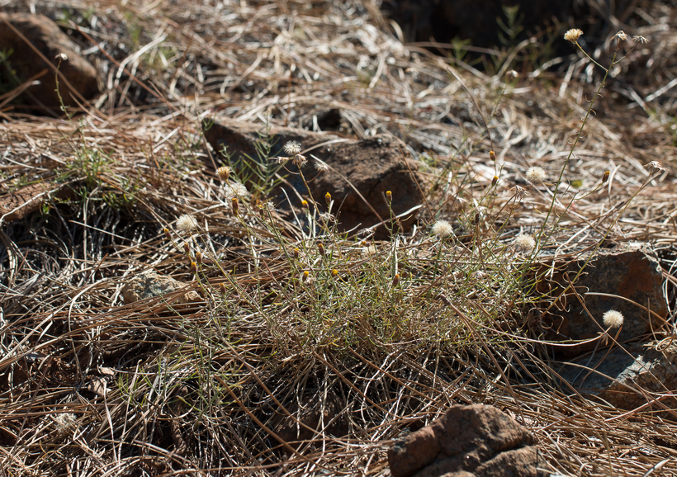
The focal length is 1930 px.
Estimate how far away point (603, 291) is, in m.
1.496
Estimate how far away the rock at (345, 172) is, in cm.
160.5
